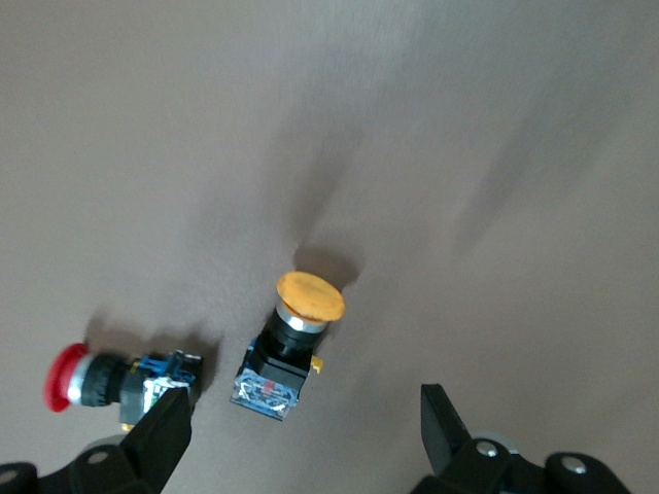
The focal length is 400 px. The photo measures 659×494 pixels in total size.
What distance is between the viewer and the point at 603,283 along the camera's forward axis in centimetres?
22.5

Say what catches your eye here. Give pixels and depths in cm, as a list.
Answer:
- red button (112, 377): 22.4 cm
- yellow button (288, 340): 20.8 cm

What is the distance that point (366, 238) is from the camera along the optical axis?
0.725ft

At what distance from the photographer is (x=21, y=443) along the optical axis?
270 mm

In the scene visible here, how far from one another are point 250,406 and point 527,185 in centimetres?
19.3

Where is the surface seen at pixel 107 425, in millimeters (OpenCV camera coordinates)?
(-150, 119, 264)

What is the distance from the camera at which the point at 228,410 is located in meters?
0.258

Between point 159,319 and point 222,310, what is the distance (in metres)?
0.040

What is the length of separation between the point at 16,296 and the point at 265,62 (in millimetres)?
202

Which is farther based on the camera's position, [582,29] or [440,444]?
[582,29]

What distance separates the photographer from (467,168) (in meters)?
0.208

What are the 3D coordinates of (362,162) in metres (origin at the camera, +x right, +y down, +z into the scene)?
(0.016, -0.045, 0.209)

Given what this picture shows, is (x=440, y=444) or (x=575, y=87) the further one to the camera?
(x=575, y=87)

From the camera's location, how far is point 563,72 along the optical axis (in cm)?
19.4

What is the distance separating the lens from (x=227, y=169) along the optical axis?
0.212 m

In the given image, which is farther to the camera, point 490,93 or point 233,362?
point 233,362

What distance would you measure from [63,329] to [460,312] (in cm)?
24.1

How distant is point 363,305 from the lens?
0.233 m
